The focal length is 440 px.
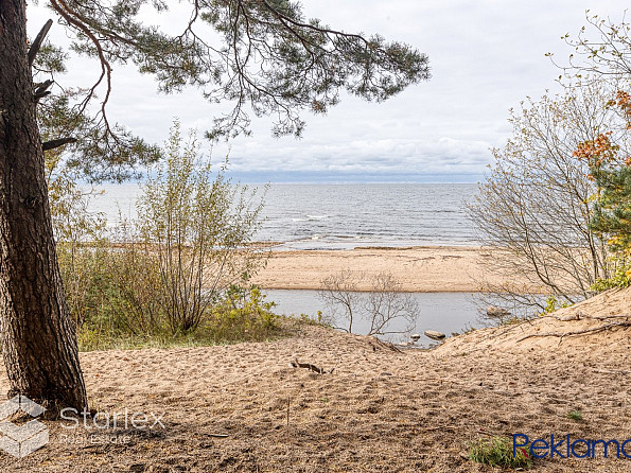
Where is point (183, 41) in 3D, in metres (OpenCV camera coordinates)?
(-1.68, -2.48, 5.73)

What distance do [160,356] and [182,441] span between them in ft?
12.1

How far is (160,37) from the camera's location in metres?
5.42

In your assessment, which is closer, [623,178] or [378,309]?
[623,178]

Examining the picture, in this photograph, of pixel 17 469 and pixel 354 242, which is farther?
pixel 354 242

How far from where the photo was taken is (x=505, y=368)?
5626 millimetres

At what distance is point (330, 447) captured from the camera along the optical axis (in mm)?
2811

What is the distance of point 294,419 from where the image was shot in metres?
3.31

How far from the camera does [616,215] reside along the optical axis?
487cm

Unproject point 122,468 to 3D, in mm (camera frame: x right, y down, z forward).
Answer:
(-1014, 1219, 2369)

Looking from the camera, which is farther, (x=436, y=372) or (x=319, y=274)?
(x=319, y=274)

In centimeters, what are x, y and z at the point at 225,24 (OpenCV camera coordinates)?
(-115, -270, 571)

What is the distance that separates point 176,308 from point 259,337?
161cm

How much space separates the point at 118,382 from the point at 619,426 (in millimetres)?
4588

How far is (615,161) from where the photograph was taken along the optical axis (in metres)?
7.98

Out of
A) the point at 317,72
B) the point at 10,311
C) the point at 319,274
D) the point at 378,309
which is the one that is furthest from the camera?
the point at 319,274

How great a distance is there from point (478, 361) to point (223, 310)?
195 inches

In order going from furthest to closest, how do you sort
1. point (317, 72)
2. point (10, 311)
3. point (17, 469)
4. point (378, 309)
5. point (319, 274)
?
point (319, 274) → point (378, 309) → point (317, 72) → point (10, 311) → point (17, 469)

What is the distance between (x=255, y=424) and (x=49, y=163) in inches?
216

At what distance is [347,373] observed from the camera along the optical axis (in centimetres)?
472

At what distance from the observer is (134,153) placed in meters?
5.74

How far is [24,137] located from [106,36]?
2.90 meters

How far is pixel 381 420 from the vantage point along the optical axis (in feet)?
10.7
